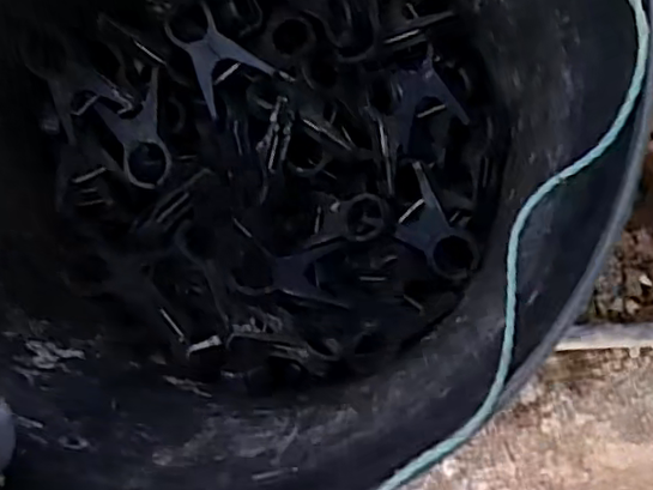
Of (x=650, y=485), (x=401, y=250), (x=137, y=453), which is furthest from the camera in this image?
(x=650, y=485)

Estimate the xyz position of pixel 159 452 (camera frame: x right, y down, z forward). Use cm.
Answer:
(-6.4, 8.0, 29.4)

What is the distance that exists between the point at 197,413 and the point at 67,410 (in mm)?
74

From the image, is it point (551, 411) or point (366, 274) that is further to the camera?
point (551, 411)

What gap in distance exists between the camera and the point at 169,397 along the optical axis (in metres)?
0.384

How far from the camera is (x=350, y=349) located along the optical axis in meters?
0.416

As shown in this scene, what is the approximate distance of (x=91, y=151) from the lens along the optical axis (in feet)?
1.400

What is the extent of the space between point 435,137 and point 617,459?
277mm

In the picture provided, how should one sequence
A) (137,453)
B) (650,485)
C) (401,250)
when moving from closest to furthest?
(137,453)
(401,250)
(650,485)

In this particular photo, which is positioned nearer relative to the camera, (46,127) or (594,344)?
(46,127)

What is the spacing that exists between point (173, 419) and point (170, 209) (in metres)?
0.133

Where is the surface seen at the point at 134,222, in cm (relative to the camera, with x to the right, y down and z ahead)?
(-11.0, -1.3, 43.8)

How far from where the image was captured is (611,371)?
552 mm

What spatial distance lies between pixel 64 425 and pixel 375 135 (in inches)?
8.78

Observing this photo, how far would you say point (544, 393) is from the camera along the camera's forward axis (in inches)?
21.68

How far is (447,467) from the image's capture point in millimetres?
545

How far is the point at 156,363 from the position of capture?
0.431 metres

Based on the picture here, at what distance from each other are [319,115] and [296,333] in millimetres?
120

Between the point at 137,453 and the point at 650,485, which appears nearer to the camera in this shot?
the point at 137,453

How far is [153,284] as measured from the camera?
441 mm

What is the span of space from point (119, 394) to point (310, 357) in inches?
4.11

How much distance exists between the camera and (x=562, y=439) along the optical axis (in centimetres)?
54.0

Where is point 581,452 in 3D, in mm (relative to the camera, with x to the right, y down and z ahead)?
(182, 148, 535)
